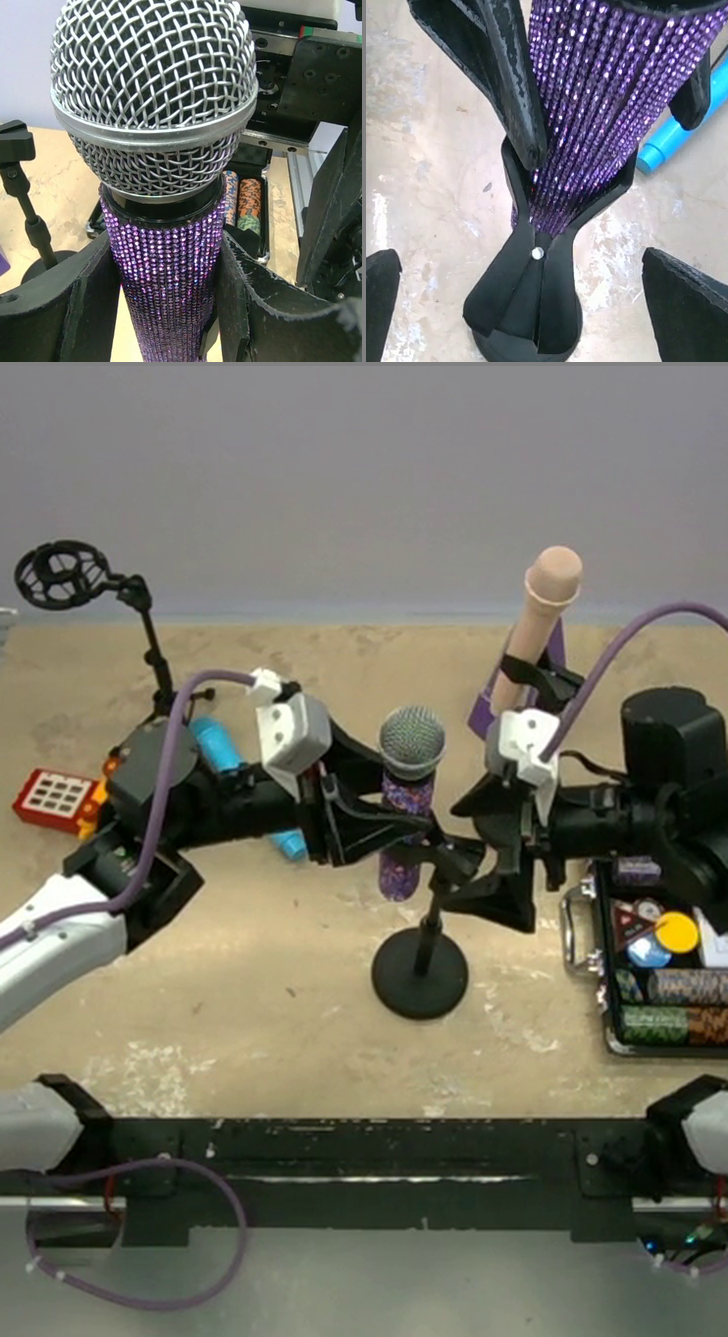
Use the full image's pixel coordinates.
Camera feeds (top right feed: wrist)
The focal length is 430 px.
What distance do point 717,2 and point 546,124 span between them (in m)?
0.052

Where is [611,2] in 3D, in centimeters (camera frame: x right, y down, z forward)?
(1.2, -3.2, 8.0)

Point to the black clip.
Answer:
(540, 280)

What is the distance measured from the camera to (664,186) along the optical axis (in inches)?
19.16

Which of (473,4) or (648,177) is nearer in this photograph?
(473,4)

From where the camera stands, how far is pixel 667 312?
4.88 inches

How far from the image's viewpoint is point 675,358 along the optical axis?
0.116 meters

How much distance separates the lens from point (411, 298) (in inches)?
16.52

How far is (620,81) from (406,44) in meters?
0.516

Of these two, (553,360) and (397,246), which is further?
(397,246)

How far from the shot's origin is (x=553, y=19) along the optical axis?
9.2 centimetres

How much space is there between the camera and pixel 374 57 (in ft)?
1.761

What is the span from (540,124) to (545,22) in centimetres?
2.6

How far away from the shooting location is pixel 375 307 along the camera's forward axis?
0.403 feet

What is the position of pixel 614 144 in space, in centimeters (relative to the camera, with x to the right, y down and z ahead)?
(1.9, -1.0, 12.1)

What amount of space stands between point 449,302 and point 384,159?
0.597 ft

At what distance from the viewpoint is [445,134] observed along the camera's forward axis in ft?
1.633

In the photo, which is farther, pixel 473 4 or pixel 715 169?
pixel 715 169
